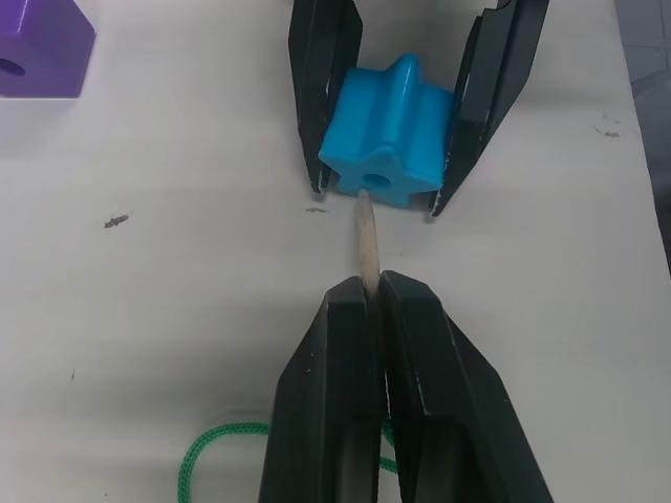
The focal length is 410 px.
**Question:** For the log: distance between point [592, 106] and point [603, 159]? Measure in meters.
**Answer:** 0.020m

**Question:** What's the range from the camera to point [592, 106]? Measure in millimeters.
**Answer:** 135mm

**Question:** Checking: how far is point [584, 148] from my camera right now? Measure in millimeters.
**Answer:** 130mm

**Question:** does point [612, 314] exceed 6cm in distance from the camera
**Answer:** yes

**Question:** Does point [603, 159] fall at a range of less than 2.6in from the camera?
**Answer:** no

